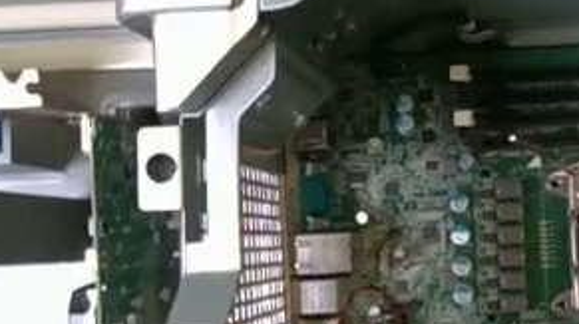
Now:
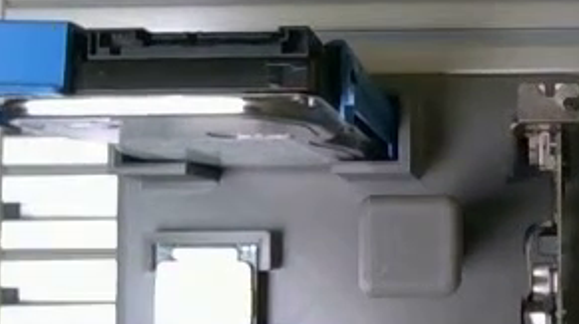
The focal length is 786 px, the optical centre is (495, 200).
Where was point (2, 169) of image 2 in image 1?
out of view
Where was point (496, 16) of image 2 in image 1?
hidden
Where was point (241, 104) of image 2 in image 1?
out of view
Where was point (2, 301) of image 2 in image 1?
out of view
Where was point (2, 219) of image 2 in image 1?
out of view
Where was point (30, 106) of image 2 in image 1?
out of view
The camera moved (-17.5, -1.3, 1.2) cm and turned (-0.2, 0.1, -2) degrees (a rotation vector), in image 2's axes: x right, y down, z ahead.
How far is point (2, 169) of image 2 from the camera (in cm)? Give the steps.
In image 1: out of view, so can't triangulate
Depth by eye ≈ 37.4 cm
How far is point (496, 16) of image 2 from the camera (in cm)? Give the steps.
In image 1: hidden, so can't triangulate
Depth by eye ≈ 37.3 cm
